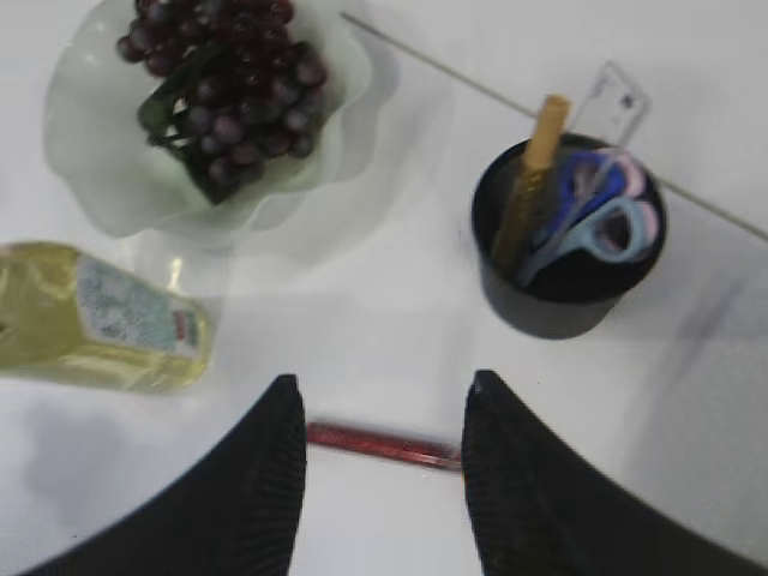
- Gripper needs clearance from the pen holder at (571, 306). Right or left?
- Left.
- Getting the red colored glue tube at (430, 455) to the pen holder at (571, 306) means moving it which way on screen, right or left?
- Right.
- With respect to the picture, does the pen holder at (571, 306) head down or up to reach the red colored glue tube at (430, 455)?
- Down.
